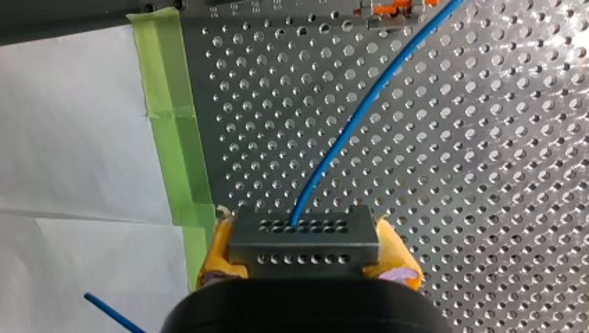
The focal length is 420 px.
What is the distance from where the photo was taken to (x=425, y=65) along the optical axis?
0.357m

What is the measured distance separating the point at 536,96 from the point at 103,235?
467 mm

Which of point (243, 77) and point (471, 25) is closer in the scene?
point (471, 25)

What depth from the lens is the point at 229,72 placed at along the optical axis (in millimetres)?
395

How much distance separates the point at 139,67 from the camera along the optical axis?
414mm

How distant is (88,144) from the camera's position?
1.497ft

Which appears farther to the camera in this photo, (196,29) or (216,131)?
(216,131)

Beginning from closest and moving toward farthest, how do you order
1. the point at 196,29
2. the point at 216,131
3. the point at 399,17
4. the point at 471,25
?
1. the point at 399,17
2. the point at 471,25
3. the point at 196,29
4. the point at 216,131

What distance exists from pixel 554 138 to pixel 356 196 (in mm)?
175

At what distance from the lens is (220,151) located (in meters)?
0.421

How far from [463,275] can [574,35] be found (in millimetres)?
228

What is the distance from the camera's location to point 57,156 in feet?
1.550

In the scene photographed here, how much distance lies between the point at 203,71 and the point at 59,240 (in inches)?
11.40

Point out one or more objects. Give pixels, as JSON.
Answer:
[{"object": "blue cable", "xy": [354, 118]}, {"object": "grey connector", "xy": [304, 232]}]

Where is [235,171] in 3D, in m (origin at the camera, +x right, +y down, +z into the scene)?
(-0.062, -0.007, 0.424)

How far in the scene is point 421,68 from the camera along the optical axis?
359mm

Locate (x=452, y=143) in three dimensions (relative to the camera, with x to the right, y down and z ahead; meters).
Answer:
(0.138, -0.031, 0.371)

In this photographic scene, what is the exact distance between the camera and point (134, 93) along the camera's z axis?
1.390 ft
